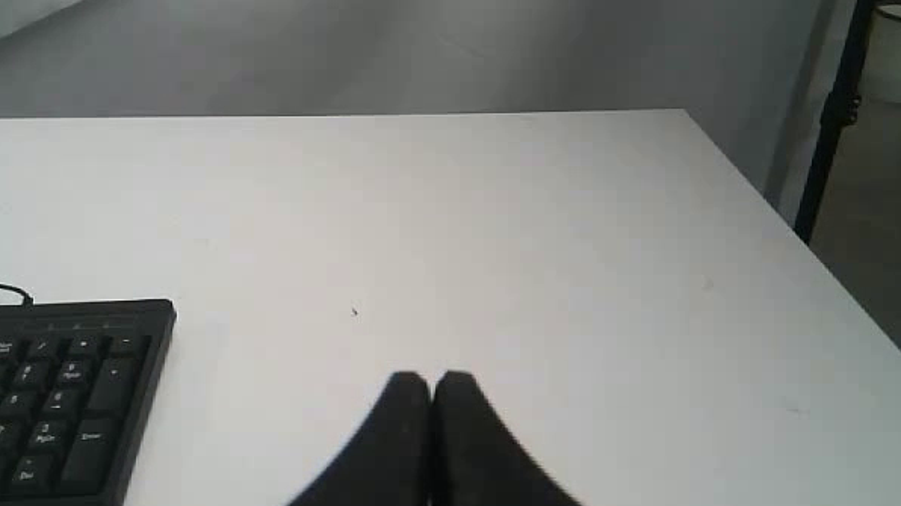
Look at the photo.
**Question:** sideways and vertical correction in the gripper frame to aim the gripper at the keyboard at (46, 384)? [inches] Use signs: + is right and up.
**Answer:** [-7.0, -4.2]

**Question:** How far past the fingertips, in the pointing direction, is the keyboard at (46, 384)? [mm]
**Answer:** 214

